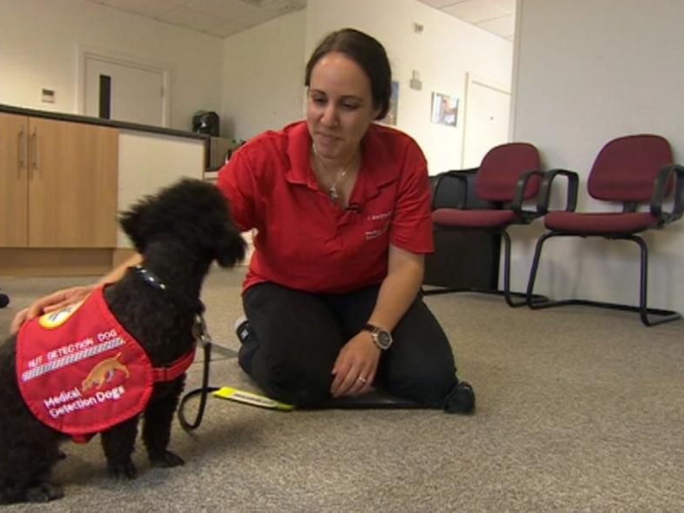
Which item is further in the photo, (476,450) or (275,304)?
(275,304)

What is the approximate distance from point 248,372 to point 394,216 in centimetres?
53

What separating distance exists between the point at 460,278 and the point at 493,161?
0.75m

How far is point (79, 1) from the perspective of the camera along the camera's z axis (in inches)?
231

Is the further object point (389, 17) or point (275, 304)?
point (389, 17)

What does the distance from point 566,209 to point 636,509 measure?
8.45 ft

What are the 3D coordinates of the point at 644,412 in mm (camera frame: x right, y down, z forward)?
(699, 360, 1321)

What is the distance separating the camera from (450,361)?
1.28 meters

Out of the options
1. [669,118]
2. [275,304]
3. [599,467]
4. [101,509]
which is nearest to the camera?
[101,509]

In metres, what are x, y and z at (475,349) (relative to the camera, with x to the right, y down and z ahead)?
(0.44, 0.31, 1.90)

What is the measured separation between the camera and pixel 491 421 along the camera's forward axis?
1.21 metres

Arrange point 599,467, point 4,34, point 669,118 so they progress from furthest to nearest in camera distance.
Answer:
1. point 4,34
2. point 669,118
3. point 599,467

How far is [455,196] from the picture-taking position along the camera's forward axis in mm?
3675

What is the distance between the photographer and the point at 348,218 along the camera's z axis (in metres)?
1.28

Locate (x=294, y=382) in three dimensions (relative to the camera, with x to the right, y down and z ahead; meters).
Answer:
(-0.10, 0.26, 1.19)

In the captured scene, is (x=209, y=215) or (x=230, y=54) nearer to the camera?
(x=209, y=215)

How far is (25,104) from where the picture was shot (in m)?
5.65

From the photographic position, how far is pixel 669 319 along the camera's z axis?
271cm

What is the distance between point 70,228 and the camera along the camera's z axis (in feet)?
11.4

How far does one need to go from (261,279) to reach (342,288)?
200mm

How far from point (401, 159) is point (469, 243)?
2.30 metres

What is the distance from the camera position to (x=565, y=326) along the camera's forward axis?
2.44 metres

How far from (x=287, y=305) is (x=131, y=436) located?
1.72ft
